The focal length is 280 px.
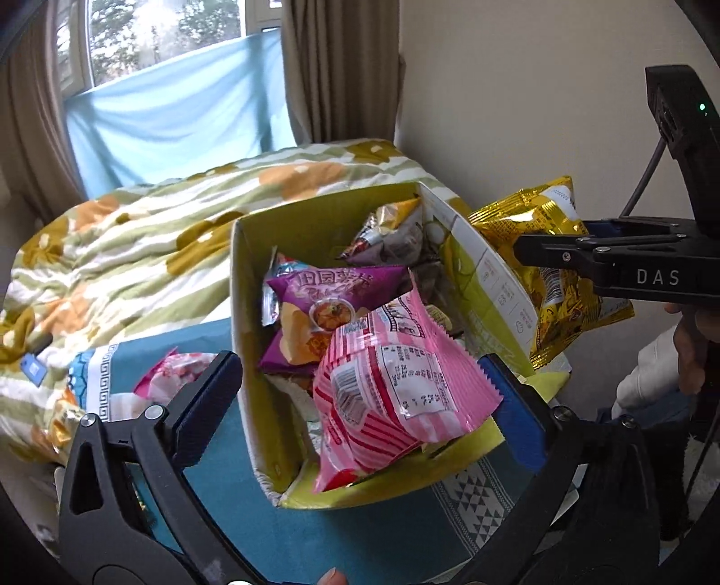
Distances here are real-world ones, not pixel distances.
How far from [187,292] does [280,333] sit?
52.1 centimetres

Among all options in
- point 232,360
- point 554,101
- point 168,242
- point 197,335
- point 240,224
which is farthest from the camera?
point 168,242

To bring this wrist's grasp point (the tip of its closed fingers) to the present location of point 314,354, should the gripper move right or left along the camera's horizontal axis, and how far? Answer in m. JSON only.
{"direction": "left", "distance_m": 0.036}

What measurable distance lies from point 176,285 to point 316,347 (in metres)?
0.604

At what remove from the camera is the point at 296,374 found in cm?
22.2

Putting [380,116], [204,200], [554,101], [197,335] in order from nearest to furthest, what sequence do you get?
[197,335]
[554,101]
[204,200]
[380,116]

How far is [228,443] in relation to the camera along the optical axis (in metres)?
0.246

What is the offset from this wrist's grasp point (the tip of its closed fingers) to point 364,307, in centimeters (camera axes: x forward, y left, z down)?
(9.4, -0.4, -1.0)

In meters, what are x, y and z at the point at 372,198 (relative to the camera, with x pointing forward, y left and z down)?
(0.348, -0.017, -0.102)

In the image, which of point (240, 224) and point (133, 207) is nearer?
point (240, 224)

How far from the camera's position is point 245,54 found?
0.851 m

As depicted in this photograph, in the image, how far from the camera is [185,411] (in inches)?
2.65

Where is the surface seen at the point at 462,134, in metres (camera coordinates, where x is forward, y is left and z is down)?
(0.789, -0.345, -0.474)

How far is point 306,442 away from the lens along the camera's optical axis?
247 millimetres

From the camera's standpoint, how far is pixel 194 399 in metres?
0.074

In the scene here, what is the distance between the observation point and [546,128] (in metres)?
0.484

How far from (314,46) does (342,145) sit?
0.490 m

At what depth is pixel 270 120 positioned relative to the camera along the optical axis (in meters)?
1.143

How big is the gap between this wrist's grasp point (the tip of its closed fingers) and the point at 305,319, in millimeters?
93

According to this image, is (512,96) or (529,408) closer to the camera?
(529,408)

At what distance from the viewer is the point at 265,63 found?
92.0cm

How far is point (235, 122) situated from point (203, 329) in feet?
3.725

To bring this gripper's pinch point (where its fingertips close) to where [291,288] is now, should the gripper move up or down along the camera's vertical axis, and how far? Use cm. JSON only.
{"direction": "up", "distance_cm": 2.5}

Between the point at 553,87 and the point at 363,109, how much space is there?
34.05 inches

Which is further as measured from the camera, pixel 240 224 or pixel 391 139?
pixel 391 139

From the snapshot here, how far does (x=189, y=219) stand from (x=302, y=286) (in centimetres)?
79.2

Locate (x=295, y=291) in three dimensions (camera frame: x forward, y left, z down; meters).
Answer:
(0.223, 0.053, 0.012)
